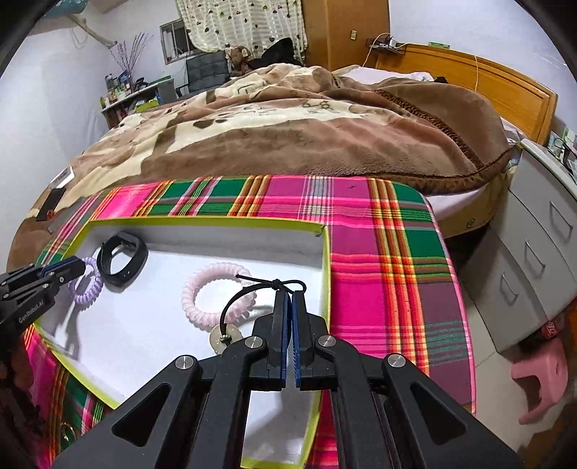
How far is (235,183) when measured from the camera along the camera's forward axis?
258 mm

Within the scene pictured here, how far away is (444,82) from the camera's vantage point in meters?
0.583

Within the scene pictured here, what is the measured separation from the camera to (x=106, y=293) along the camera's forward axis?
0.159 metres

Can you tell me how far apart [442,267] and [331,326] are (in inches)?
4.36

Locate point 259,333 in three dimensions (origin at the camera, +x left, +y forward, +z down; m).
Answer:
(0.012, 0.089, 0.039)

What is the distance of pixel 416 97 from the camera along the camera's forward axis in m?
0.526

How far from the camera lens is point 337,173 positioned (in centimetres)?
37.3

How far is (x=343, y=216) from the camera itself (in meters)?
0.205

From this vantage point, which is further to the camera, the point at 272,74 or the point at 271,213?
the point at 272,74

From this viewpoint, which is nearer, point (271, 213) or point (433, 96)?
point (271, 213)

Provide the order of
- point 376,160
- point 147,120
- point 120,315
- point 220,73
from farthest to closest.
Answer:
point 220,73 > point 147,120 > point 376,160 > point 120,315

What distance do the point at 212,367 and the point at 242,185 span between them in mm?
219

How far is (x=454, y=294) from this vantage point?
137mm

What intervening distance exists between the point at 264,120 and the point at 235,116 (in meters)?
0.122

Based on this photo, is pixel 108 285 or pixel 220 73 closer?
pixel 108 285

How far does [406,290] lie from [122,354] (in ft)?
0.744

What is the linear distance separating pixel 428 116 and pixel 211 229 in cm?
69.5

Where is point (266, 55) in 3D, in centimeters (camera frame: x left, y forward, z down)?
(20.9, 165.8, -190.3)

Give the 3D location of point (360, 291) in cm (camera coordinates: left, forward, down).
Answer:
(-5.3, 15.1, 3.6)

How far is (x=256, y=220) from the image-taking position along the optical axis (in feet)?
0.534

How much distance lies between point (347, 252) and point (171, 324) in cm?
14.9

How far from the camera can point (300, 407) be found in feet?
0.334

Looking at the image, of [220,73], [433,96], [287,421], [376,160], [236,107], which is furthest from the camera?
[220,73]
